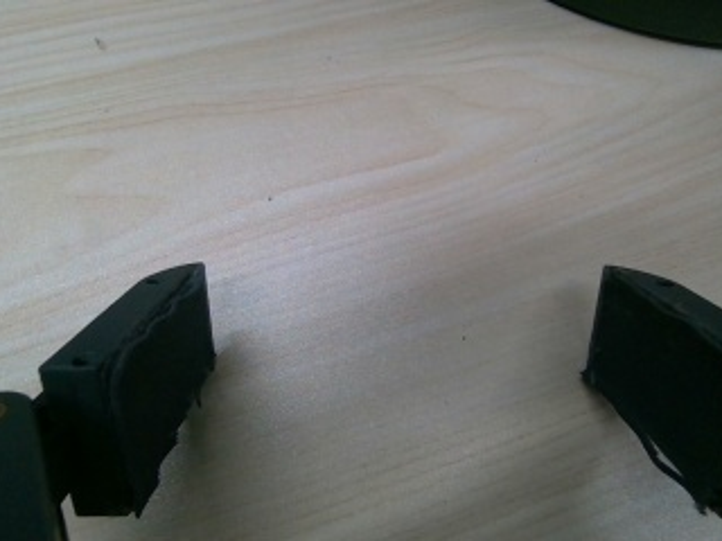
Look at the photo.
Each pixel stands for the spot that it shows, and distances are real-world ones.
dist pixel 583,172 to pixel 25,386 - 14.2cm.
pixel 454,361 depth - 10.6cm.
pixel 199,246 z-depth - 12.0cm.
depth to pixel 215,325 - 11.0cm.
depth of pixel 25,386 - 10.4cm.
